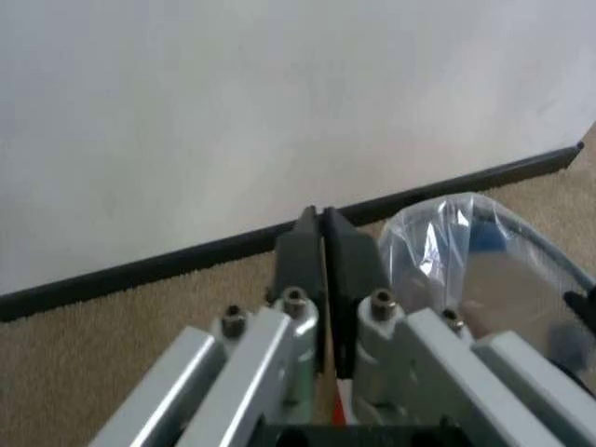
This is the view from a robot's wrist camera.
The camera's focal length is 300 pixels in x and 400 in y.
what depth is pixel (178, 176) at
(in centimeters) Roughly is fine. 42 cm
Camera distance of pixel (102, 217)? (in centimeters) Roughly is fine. 43 cm
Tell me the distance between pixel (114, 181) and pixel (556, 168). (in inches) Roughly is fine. 36 in
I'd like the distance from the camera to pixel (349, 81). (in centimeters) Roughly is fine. 40 cm
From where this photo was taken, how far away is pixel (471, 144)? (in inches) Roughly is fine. 22 in
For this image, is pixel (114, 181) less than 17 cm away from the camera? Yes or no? no
